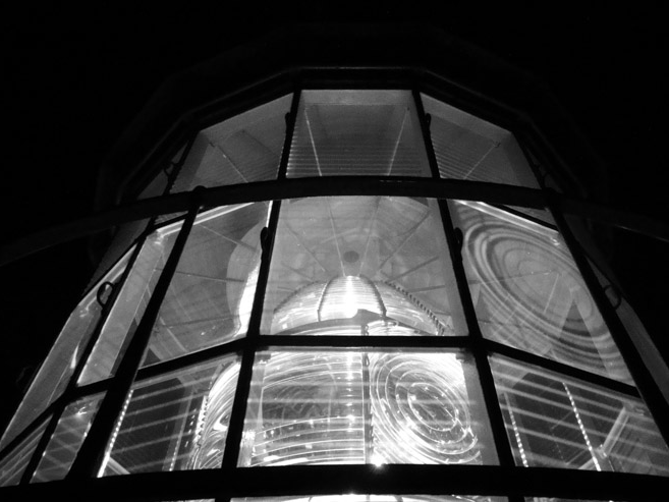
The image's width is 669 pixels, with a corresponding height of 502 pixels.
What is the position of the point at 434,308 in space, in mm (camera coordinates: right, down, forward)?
(521, 298, 3017)

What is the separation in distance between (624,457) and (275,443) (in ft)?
4.89

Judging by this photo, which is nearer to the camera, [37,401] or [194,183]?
[37,401]

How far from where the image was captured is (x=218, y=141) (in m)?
4.45

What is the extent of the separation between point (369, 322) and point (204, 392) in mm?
810

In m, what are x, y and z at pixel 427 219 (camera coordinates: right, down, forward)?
(0.54, -0.18, 3.34)

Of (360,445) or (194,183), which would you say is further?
(194,183)

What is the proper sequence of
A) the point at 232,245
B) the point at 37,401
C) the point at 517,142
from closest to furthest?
1. the point at 37,401
2. the point at 232,245
3. the point at 517,142

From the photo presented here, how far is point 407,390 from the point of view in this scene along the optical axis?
2250 millimetres

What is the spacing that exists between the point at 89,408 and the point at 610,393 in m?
2.21

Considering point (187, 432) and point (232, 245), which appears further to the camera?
point (232, 245)

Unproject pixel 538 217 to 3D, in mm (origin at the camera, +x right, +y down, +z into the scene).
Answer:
(1231, -203, 3484)

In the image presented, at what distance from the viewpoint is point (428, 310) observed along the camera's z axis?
3004mm

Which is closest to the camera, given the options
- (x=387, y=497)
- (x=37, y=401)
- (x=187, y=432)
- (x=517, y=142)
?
(x=387, y=497)

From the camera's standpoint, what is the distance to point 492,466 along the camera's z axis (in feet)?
4.46

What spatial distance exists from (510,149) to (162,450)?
323 centimetres

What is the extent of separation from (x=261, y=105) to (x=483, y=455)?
330cm

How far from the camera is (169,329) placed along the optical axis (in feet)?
9.19

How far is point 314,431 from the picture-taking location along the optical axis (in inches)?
81.2

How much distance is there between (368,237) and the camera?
3736 mm

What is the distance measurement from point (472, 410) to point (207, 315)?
1.47 metres

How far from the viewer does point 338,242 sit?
3646 millimetres

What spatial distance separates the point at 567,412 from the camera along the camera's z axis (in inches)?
96.2
